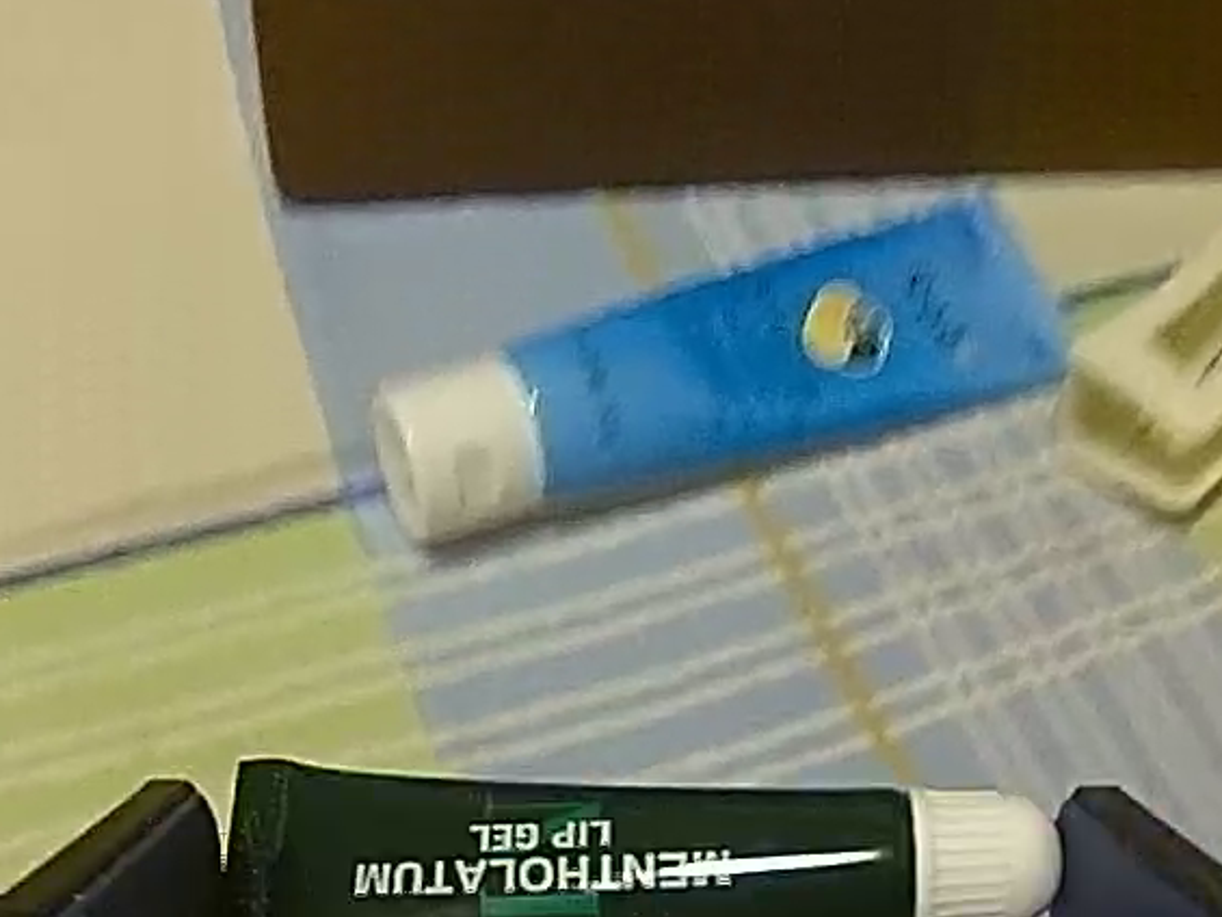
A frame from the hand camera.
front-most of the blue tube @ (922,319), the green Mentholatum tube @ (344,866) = The green Mentholatum tube
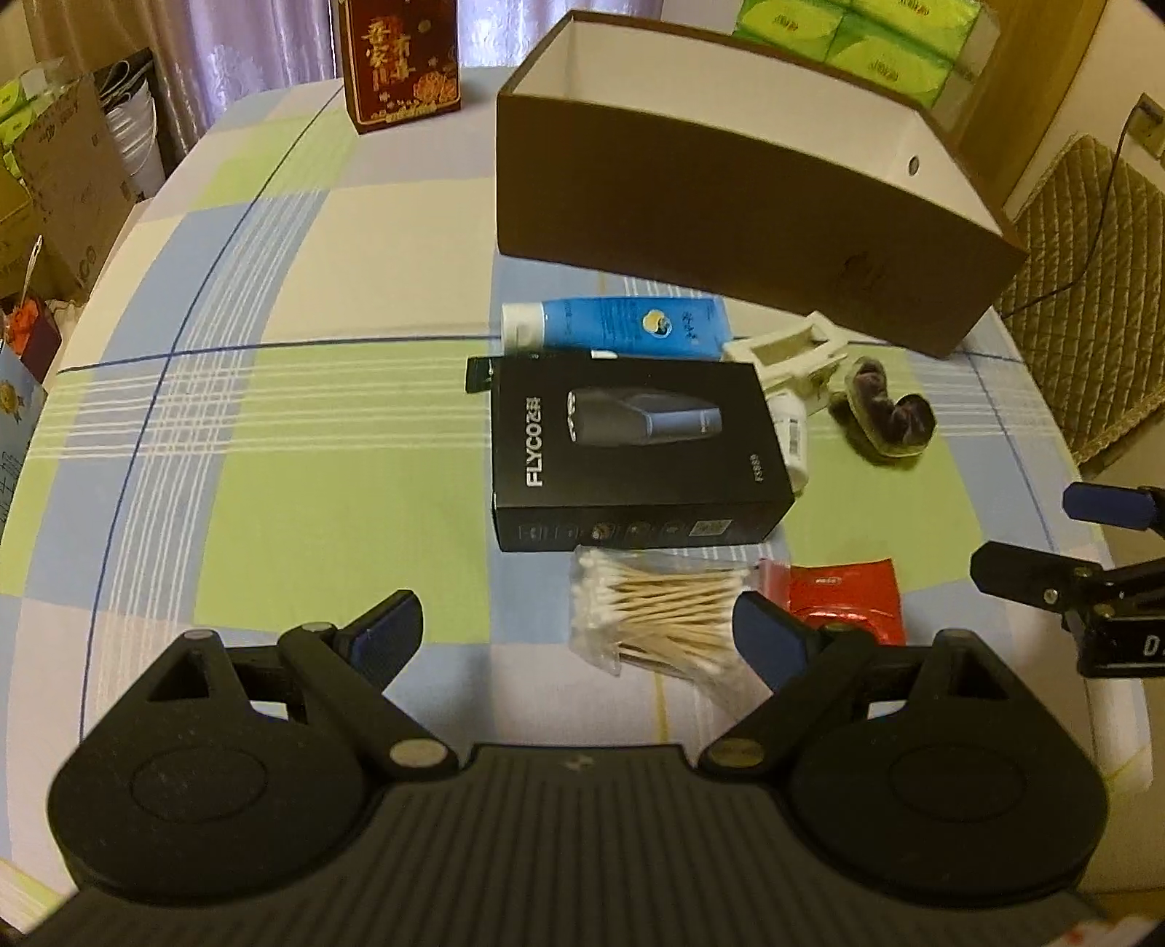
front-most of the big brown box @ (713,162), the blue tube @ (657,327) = The big brown box
